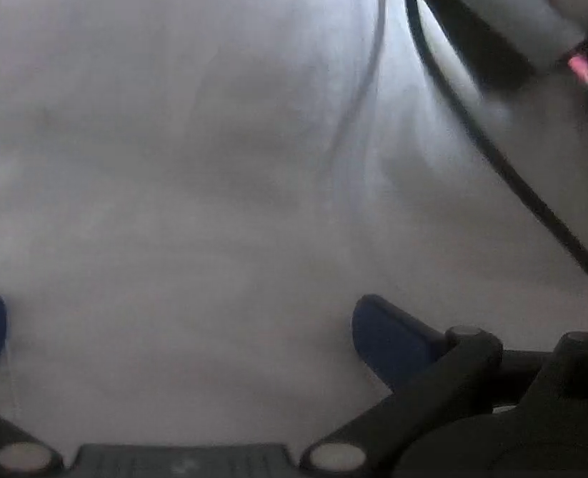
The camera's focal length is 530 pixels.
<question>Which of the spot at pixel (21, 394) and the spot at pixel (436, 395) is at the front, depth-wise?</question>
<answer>The spot at pixel (436, 395).</answer>
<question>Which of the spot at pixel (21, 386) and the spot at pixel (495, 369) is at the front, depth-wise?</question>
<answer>The spot at pixel (495, 369).</answer>
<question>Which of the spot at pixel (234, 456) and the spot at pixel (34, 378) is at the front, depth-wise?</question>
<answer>The spot at pixel (234, 456).</answer>
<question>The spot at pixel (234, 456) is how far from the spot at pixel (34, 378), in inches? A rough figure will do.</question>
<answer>3 in.</answer>
